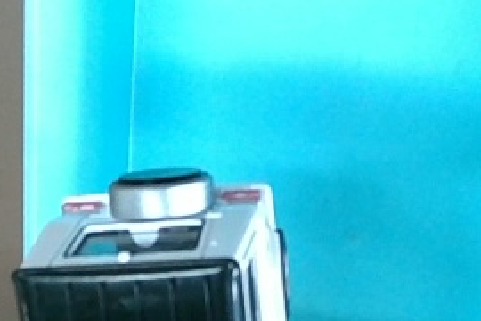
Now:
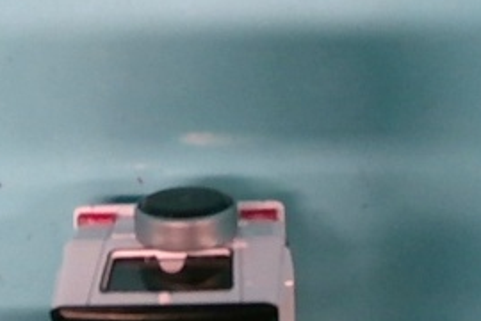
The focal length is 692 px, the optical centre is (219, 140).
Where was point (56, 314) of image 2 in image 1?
moved
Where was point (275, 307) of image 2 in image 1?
moved
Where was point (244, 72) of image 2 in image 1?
[396, 152]
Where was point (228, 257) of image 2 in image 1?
moved
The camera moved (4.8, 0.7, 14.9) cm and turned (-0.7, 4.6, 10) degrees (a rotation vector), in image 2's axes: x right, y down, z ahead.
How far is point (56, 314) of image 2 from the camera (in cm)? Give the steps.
In image 1: it moved, so can't triangulate
Estimated depth ≈ 13.2 cm
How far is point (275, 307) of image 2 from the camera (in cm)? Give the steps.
In image 1: it moved, so can't triangulate
Estimated depth ≈ 13.0 cm
